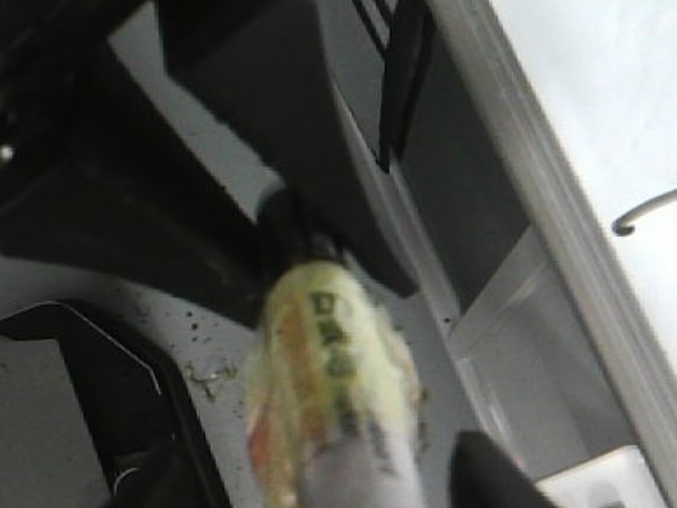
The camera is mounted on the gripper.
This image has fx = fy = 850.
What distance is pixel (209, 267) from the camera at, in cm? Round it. Approximately 14 cm.
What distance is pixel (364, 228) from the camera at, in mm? The camera is 144 mm from pixel (364, 228).
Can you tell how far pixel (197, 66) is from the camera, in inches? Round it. 4 in from the camera.
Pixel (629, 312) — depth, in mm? Its depth is about 264 mm.
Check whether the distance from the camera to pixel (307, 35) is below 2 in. no
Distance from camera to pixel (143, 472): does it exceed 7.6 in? no
